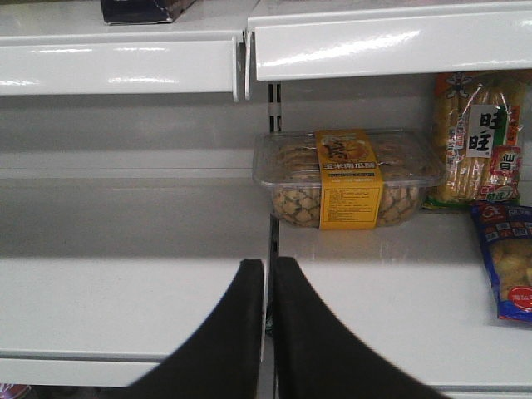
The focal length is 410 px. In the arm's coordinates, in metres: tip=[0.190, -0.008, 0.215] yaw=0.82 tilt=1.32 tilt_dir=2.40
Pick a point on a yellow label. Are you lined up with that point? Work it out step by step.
Yellow label: pixel (352, 179)
Where the gripper would land, going straight down: below the image
Offset right in the image ≈ 0.099 m
Offset up in the image ≈ 0.322 m
Image right, in the arm's axes = (cos(yaw), sin(yaw)) = (cos(0.82), sin(0.82)) = (0.682, 0.731)
Image up, in the arm's axes = (-sin(yaw), cos(yaw)) = (-0.731, 0.682)
Move = offset right × image right + offset up × image up = 0.099 × (0.682, 0.731) + 0.322 × (-0.731, 0.682) = (-0.168, 0.292) m
Target = tip + move = (0.190, -0.008) + (-0.168, 0.292) = (0.022, 0.284) m
Distance to move = √((-0.168)² + 0.292²) = 0.337 m
Lined up (within 0.02 m)? 0.337 ≥ 0.02, so no
